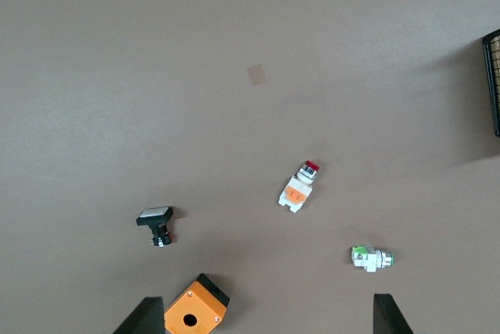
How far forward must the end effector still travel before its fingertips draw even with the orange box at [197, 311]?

37.7cm or so.

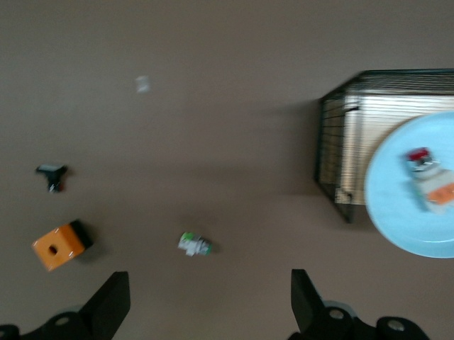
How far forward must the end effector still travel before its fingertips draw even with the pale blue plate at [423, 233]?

19.3cm or so.

